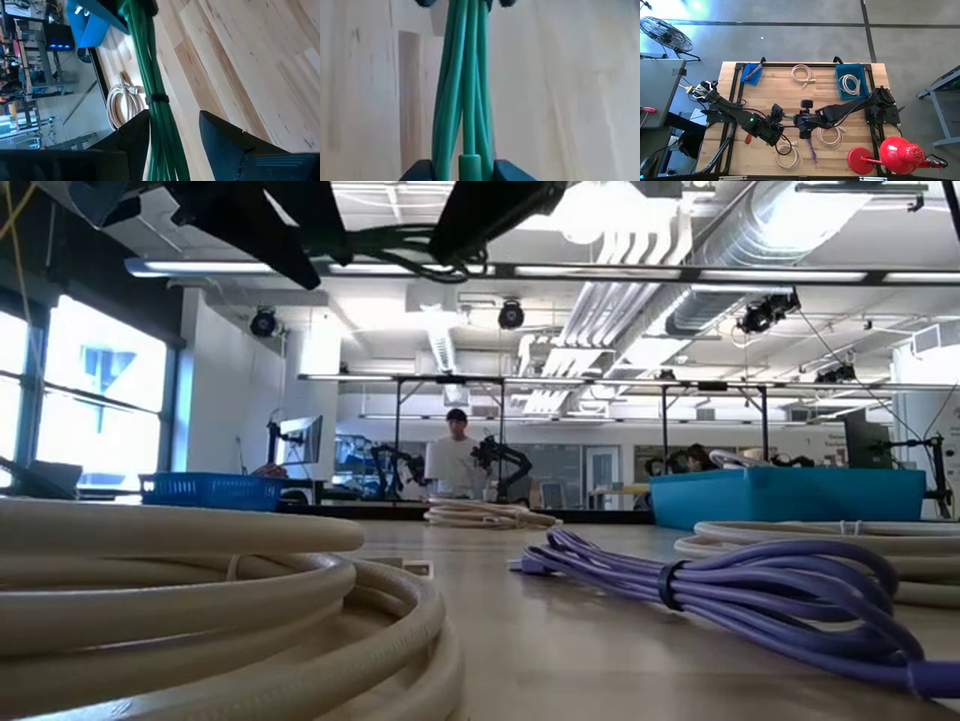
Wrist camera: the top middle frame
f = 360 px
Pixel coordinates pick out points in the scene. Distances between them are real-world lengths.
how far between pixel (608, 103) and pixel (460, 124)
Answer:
341 mm.
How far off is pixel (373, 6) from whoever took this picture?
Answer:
329 mm.
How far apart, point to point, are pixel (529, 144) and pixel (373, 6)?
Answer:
194 mm.
